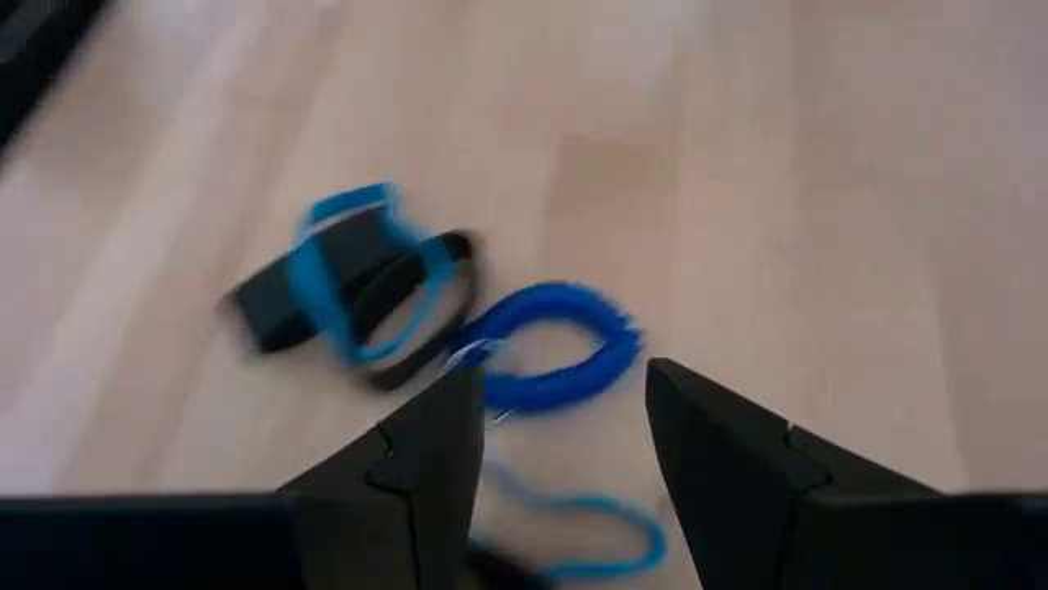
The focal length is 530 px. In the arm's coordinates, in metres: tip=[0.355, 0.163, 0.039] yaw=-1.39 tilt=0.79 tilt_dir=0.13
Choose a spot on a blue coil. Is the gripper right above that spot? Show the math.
Blue coil: pixel (554, 341)
Going straight down, the gripper lands at: (549, 430)
Error right in the picture ≈ 0.001 m
Error up in the picture ≈ 0.027 m
Picture right, in the arm's axes = (cos(yaw), sin(yaw)) = (cos(-1.39), sin(-1.39)) = (0.180, -0.984)
Picture up, in the arm's axes = (-sin(yaw), cos(yaw)) = (0.984, 0.180)
Move = error right × picture right + error up × picture up = 0.001 × (0.180, -0.984) + 0.027 × (0.984, 0.180) = (0.027, 0.004) m
New position = tip + move = (0.355, 0.163) + (0.027, 0.004) = (0.382, 0.167) m
Length of the move = √(0.027² + 0.004²) = 0.027 m
Lined up (within 0.02 m)? 0.027 ≥ 0.02, so no
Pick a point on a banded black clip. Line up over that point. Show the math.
Banded black clip: pixel (336, 295)
Going straight down, the gripper lands at: (549, 430)
Error right in the picture ≈ -0.062 m
Error up in the picture ≈ 0.033 m
Picture right, in the arm's axes = (cos(yaw), sin(yaw)) = (cos(-1.39), sin(-1.39)) = (0.180, -0.984)
Picture up, in the arm's axes = (-sin(yaw), cos(yaw)) = (0.984, 0.180)
Move = error right × picture right + error up × picture up = -0.062 × (0.180, -0.984) + 0.033 × (0.984, 0.180) = (0.021, 0.067) m
New position = tip + move = (0.355, 0.163) + (0.021, 0.067) = (0.376, 0.230) m
Length of the move = √(0.021² + 0.067²) = 0.070 m
Lined up to begin with (within 0.02 m)? 0.070 ≥ 0.02, so no
